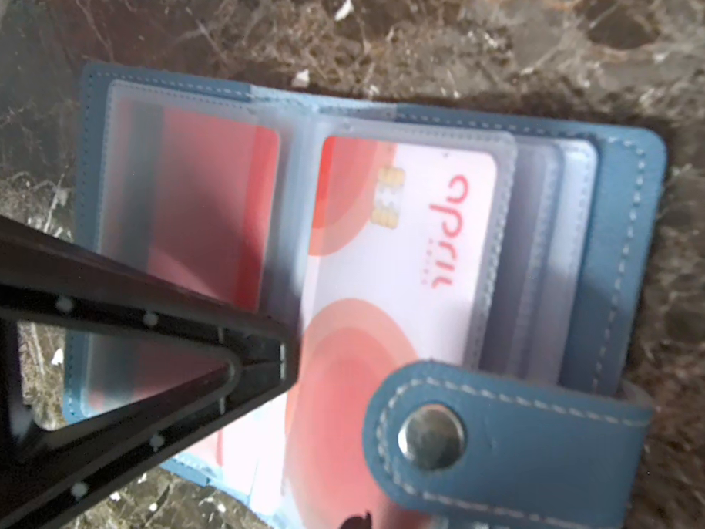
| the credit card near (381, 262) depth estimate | 11.6 cm |
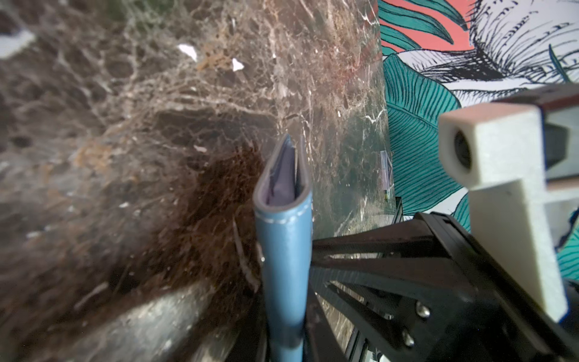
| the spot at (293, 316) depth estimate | 6.2 cm |
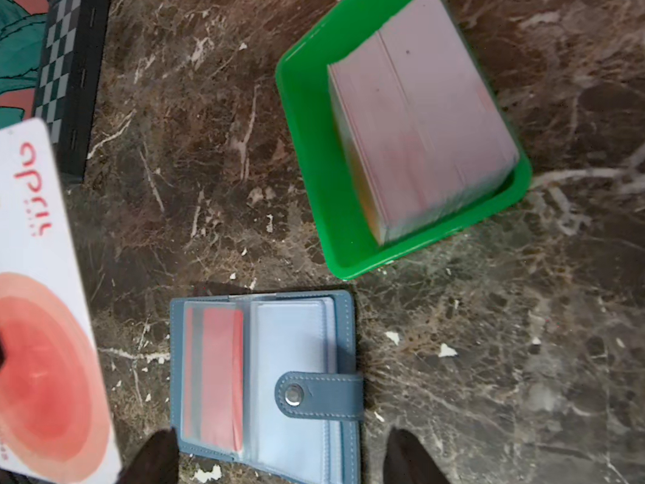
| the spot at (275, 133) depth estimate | 29.5 cm |
